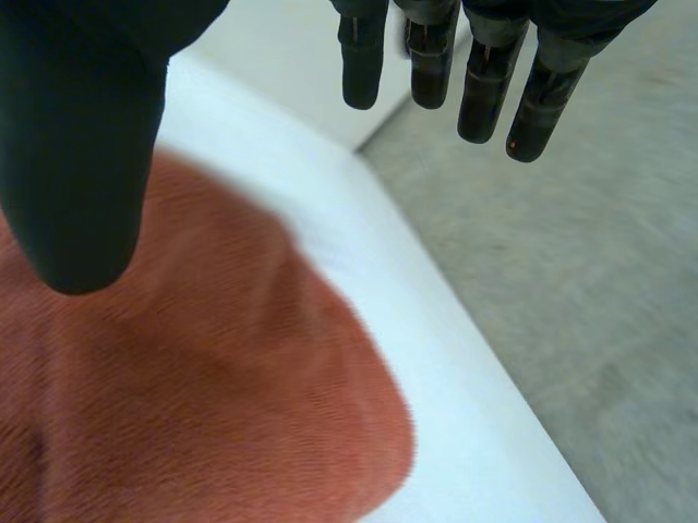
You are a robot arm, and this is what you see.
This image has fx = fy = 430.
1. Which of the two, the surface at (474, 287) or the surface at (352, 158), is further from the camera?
The surface at (352, 158).
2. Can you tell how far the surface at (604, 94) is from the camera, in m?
0.615 m.
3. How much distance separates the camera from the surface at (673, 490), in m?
0.485 m.
